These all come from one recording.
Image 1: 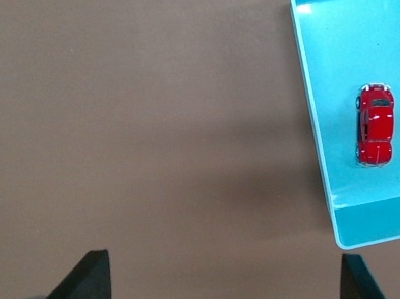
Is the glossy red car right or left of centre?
Right
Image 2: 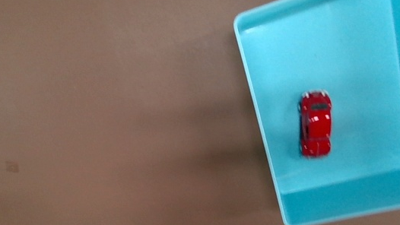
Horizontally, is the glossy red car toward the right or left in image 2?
Right
